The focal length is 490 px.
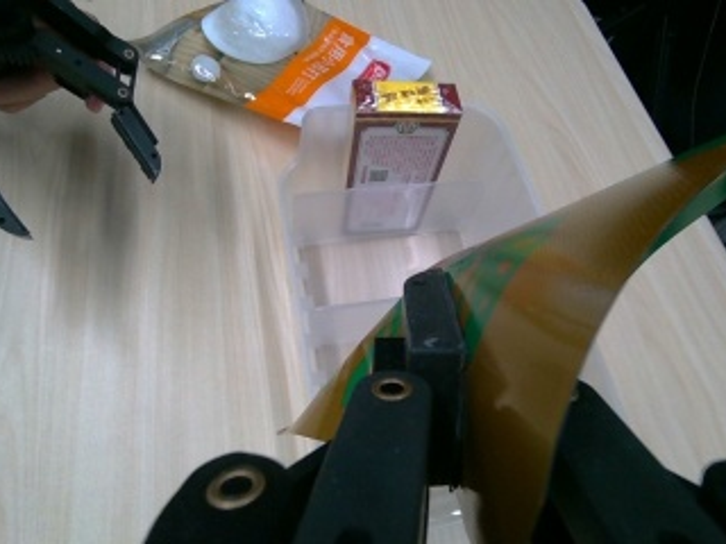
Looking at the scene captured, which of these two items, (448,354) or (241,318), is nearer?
(448,354)

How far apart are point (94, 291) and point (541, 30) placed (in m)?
0.497

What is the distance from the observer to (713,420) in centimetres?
34.0

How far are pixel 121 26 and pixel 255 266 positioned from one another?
0.882 ft

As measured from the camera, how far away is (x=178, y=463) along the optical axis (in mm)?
287

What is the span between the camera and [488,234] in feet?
1.137

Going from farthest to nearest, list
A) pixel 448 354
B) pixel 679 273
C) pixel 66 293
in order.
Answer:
pixel 679 273 → pixel 66 293 → pixel 448 354

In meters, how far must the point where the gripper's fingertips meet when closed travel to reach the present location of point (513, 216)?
0.220

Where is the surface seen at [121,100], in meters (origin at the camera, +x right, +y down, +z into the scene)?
(-0.131, -0.094, 0.277)

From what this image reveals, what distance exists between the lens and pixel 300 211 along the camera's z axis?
0.331m

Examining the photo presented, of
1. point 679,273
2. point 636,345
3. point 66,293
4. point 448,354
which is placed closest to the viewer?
point 448,354

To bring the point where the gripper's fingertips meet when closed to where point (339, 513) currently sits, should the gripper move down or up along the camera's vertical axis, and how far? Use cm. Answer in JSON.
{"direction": "down", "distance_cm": 1.8}

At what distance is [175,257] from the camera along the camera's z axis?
0.346 meters

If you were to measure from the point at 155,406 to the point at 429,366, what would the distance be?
0.876 ft

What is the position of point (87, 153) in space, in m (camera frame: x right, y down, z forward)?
(-0.203, -0.088, 0.378)

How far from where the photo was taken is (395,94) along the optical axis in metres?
0.268

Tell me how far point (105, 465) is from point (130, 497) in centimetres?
2.3

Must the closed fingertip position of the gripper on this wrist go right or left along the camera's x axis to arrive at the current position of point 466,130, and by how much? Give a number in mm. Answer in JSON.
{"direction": "right", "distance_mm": 54}

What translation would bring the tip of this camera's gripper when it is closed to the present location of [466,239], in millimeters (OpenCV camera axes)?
(63, -32, 265)

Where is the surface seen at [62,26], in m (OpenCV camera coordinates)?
(-0.156, -0.128, 0.266)

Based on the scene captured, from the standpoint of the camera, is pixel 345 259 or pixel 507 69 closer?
pixel 345 259

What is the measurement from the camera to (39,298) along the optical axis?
12.70 inches

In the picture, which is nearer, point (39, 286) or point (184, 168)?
point (39, 286)

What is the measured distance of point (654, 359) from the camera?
357mm

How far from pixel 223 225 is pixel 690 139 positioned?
1.365 metres

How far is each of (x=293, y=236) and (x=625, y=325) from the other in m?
0.259

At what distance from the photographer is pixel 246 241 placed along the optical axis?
358mm
